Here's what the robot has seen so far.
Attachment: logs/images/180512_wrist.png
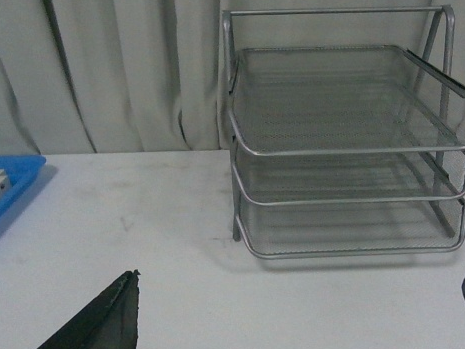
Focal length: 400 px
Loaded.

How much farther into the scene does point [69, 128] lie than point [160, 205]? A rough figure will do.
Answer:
~130 mm
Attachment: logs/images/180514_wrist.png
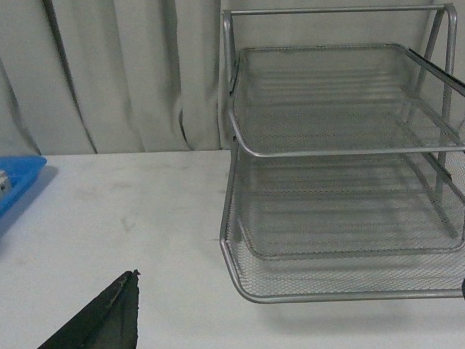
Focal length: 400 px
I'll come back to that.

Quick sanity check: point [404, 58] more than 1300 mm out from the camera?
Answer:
no
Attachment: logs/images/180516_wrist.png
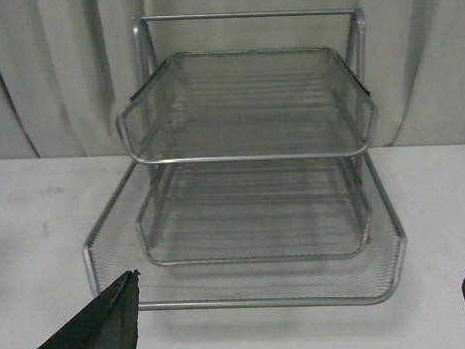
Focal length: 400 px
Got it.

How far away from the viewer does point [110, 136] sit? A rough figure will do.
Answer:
~740 mm
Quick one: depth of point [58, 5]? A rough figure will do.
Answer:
~621 mm
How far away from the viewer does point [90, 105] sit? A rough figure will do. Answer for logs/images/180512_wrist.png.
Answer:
~711 mm
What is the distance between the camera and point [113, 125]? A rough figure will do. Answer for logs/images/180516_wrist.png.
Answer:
~729 mm
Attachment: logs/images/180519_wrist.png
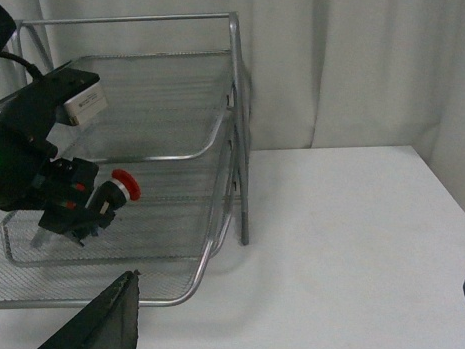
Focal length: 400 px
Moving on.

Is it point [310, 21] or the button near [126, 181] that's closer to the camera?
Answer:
the button near [126, 181]
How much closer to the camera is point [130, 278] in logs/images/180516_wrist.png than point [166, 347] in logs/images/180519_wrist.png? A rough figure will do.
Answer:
298 mm
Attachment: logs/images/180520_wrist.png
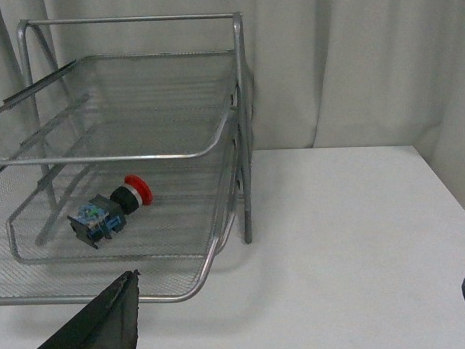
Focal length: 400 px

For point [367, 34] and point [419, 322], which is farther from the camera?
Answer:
point [367, 34]
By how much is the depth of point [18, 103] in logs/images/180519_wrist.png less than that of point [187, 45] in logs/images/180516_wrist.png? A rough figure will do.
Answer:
344 mm
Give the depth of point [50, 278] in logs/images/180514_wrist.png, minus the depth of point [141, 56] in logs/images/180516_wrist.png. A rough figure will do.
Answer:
-139 mm
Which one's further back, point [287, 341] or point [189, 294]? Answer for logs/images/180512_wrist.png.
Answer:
point [189, 294]
